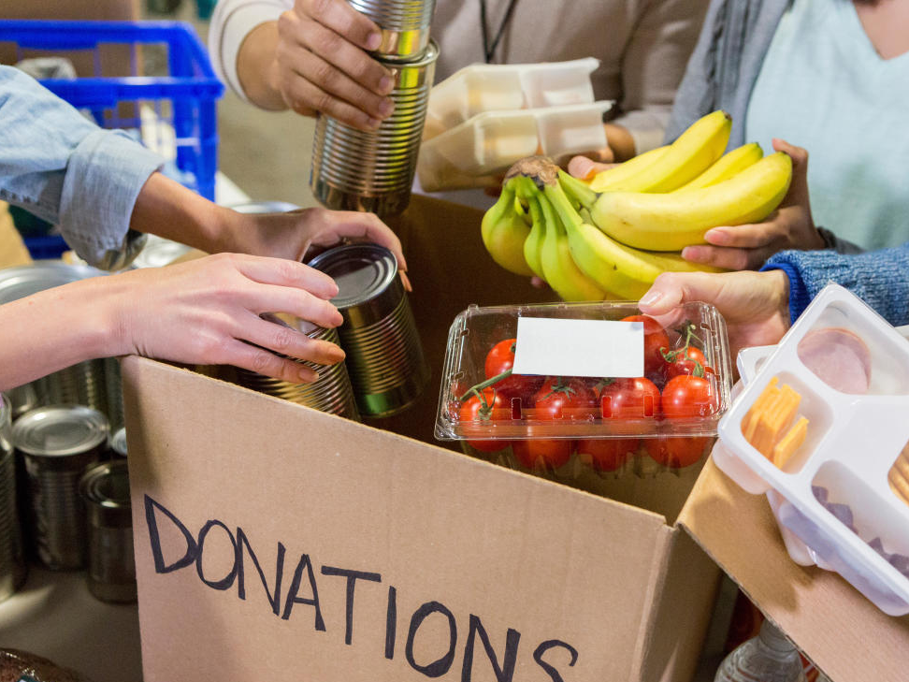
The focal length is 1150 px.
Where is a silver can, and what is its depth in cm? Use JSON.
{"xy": [379, 150], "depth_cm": 79.5}
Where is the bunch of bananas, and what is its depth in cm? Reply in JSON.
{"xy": [630, 212], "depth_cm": 72.1}
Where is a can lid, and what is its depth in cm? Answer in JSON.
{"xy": [24, 282], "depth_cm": 84.3}
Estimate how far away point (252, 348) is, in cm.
62.8
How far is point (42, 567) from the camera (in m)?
0.821
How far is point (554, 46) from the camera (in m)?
0.998
